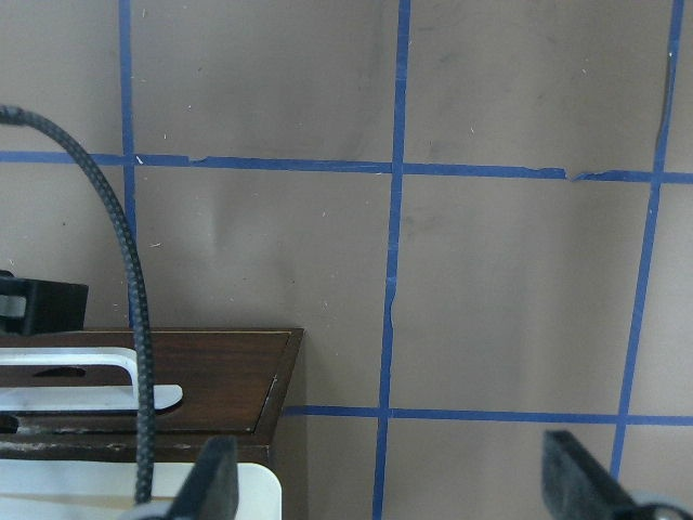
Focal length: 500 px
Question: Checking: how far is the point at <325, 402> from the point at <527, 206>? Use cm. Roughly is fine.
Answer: Approx. 27 centimetres.

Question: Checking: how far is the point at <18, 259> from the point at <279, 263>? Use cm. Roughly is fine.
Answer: Approx. 25 centimetres.

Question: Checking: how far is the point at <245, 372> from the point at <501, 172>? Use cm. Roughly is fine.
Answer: Approx. 28 centimetres.

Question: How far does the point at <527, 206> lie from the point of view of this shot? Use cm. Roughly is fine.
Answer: Approx. 46 centimetres.

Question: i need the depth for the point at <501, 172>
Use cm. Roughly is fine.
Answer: Approx. 46 centimetres.

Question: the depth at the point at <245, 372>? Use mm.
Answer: Approx. 386 millimetres.

